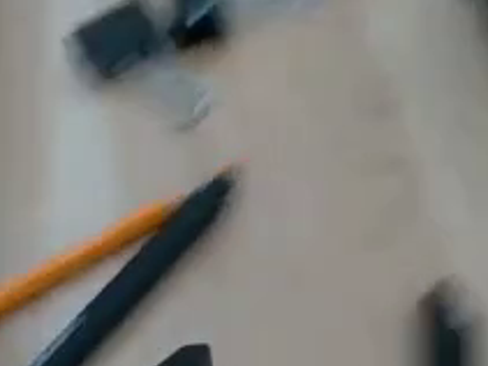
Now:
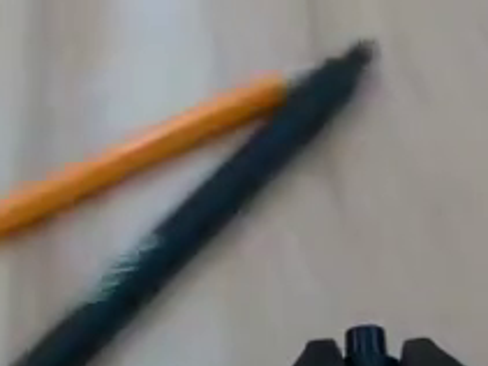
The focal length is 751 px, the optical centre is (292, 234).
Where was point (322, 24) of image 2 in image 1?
[204, 162]
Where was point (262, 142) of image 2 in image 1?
[157, 249]
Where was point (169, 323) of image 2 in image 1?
out of view
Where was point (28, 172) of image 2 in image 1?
out of view
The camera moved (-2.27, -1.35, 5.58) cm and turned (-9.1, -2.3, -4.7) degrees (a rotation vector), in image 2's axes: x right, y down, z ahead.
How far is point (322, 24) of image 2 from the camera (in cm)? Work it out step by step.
Same point in image 1: (204, 162)
Lens distortion: small
Corrected for the turn = (204, 162) rotated by (9.1, 2.3, 4.7) degrees = (244, 33)
Parallax in x = 244 - 322 = -78 px
Pixels from centre = 244 - 292 = -48 px
Depth = (focal length × move right - pixels from centre × move ahead) / parallax = (751 × (-2.27) - (-48) × 5.58) / (-78) = (-1704.77 - (-267.84)) / (-78) = -1436.93 / (-78) = 18.4 cm
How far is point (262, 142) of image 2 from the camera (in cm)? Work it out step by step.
Same point in image 1: (157, 249)
Lens distortion: small
Corrected for the turn = (157, 249) rotated by (9.1, 2.3, 4.7) degrees = (191, 119)
Parallax in x = 191 - 262 = -71 px
Pixels from centre = 191 - 292 = -101 px
Depth = (focal length × move right - pixels from centre × move ahead) / parallax = (751 × (-2.27) - (-101) × 5.58) / (-71) = (-1704.77 - (-563.58)) / (-71) = -1141.19 / (-71) = 16.1 cm
